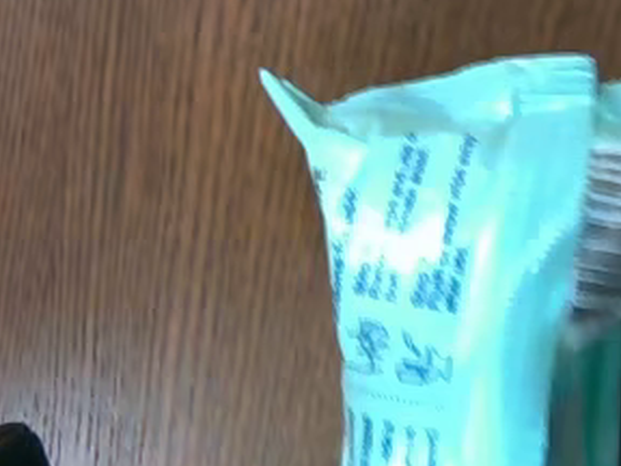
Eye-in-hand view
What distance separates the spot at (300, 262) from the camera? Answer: 0.139 m
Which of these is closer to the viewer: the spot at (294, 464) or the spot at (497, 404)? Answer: the spot at (497, 404)
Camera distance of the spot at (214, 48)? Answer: 0.132 m
